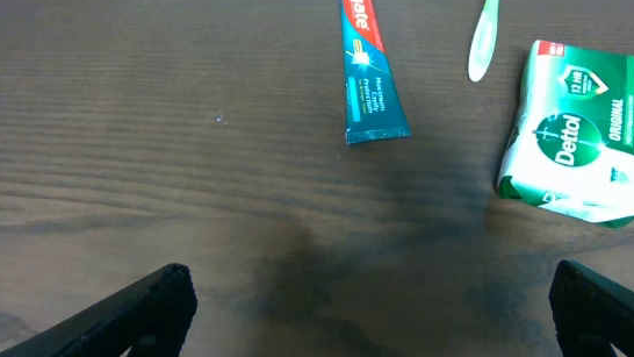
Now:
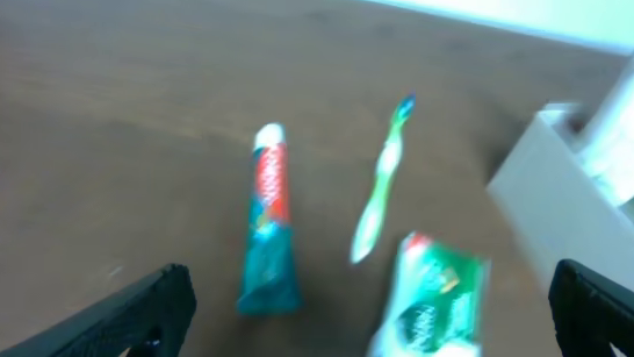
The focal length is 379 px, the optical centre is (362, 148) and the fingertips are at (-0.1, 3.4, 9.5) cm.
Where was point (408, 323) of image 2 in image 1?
[546, 138]
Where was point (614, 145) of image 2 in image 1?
out of view
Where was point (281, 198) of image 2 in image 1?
[373, 20]
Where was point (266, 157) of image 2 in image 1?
out of view
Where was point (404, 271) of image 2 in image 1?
[535, 82]
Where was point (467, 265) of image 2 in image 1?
[621, 68]
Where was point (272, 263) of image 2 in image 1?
[374, 90]
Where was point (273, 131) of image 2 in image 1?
out of view
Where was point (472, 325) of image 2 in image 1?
[632, 133]
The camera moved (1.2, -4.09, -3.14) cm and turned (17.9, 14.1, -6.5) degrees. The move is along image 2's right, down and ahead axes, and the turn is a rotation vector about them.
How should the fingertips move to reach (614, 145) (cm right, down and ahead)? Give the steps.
In image 1: out of view, so can't triangulate
Estimated depth: about 24.5 cm
Right of the camera: about 16.5 cm
Down from the camera: about -0.2 cm
Offset = (right, down, depth) - fingertips = (16.5, -0.2, 24.5) - (-0.1, 3.4, 9.5) = (16.6, -3.6, 15.0) cm
Between the fingers? no
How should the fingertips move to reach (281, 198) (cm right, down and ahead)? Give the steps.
In image 1: (373, 20)
Lens distortion: small
With the camera's turn undone = (373, 20) rotated by (-17.9, -14.1, 6.5) degrees = (287, 139)
Parallax in y = 139 - 198 = -59 px
Pixels from centre = 139 - 148 = -9 px
Depth = (focal length * move down - pixels from centre * move ahead) / parallax = (379 * (-4.09) - (-9) * (-3.14)) / (-59) = (-1550.11 - 28.26) / (-59) = -1578.37 / (-59) = 26.8 cm
Right of the camera = (x - centre x) * depth / focal length = (281 - 362) * 26.8 / 379 = -5.7 cm
Down from the camera = (y - centre y) * depth / focal length = (198 - 148) * 26.8 / 379 = 3.5 cm
Offset = (right, down, depth) - fingertips = (-5.7, 3.5, 26.8) - (-0.1, 3.4, 9.5) = (-5.6, 0.1, 17.3) cm
Between the fingers? no
